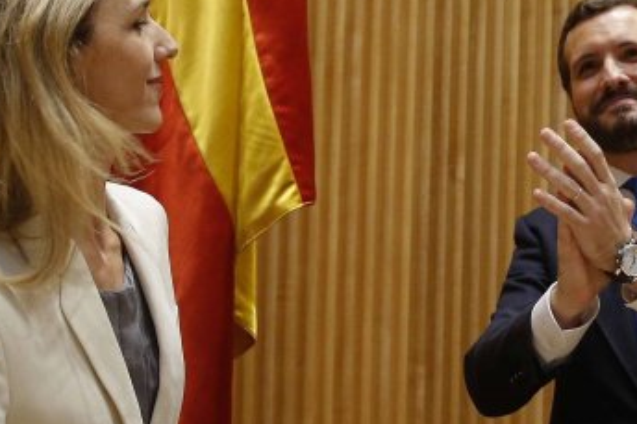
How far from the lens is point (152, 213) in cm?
165

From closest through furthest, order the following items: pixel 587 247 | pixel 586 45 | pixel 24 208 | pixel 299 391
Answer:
pixel 24 208 → pixel 587 247 → pixel 586 45 → pixel 299 391

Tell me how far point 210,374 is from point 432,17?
1.06 m

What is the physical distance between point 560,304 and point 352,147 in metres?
1.13

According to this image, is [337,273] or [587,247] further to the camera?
[337,273]

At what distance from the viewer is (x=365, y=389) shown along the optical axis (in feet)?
9.67

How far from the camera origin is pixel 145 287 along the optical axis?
150 cm

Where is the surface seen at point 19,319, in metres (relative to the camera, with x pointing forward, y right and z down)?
(1.26, -0.29, 0.10)

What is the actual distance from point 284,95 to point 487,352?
31.1 inches

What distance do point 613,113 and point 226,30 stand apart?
0.78 meters

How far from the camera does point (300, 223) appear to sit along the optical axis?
9.68ft

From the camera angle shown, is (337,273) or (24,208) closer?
(24,208)

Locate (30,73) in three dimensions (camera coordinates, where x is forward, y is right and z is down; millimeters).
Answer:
(1325, -287, -139)

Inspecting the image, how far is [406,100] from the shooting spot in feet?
9.93

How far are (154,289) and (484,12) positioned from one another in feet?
5.85

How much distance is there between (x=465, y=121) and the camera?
307 cm

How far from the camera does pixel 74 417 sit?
1.28 m

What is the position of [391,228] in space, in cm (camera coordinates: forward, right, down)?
(299, 16, 4)

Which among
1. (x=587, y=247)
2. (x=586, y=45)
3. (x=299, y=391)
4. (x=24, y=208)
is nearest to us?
(x=24, y=208)

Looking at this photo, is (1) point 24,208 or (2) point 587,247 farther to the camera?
(2) point 587,247

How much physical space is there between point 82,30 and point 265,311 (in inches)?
60.1

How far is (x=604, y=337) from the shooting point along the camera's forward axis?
79.5 inches

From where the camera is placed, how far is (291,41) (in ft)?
8.52
